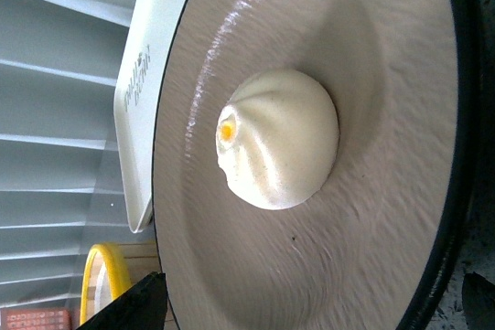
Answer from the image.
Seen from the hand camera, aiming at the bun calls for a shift up.
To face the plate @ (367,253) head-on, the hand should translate 20 millimeters to the right and 1 millimeter up.
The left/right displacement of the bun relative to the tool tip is 7 millimeters to the left.
